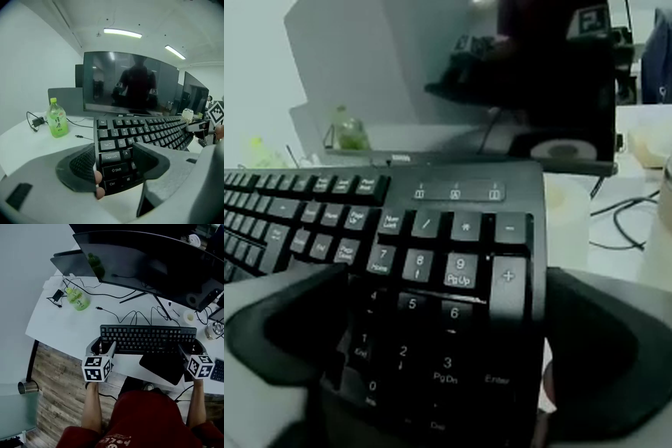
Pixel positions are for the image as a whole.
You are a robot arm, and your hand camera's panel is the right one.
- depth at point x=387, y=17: 0.216m.
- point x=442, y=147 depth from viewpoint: 0.314m.
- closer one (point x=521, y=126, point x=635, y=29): Point x=521, y=126.
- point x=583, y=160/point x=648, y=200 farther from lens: Point x=648, y=200.
